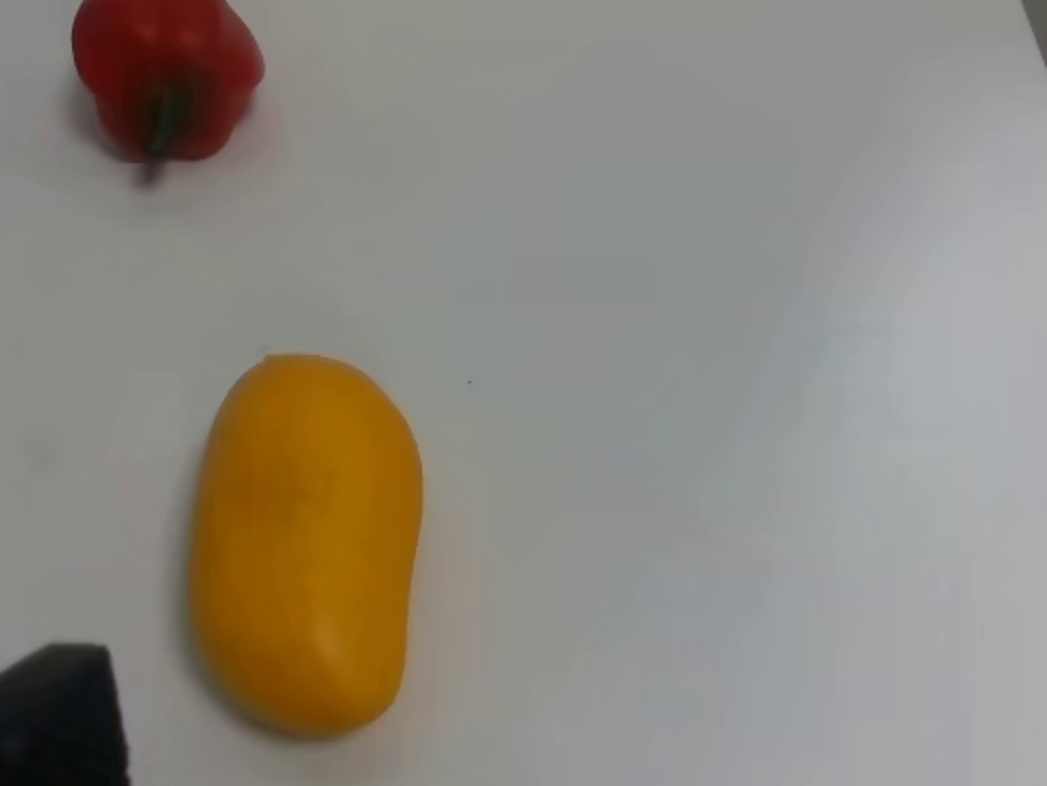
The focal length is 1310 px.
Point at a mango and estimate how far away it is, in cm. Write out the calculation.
Position in the image: (310, 484)
Opposite edges: (282, 730), (325, 358)
Size in pixels = sqrt((325 - 282)**2 + (730 - 358)**2) = 374 px
Real size ~ 11.4 cm
Distance from the camera = focal length * real size / size in pixels = 1310 * 11.4 / 374 = 39.9 cm
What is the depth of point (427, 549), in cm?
42.4
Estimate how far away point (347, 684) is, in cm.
35.5
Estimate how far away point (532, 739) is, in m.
0.386
